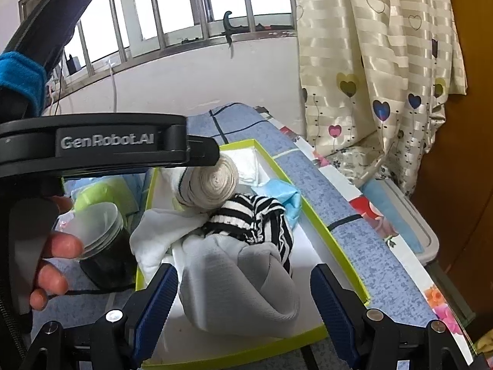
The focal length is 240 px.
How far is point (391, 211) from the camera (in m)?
0.67
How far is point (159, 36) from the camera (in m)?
0.56
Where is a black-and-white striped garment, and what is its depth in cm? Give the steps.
Location: (251, 218)
Endpoints: (220, 207), (293, 241)
Size in pixels = √((293 - 220)² + (241 - 207)²) = 81 px
Real size ≈ 5.6 cm
Depth = focal length · real size / size in pixels = 240 · 5.6 / 81 = 16.6 cm
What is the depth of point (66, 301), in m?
0.18
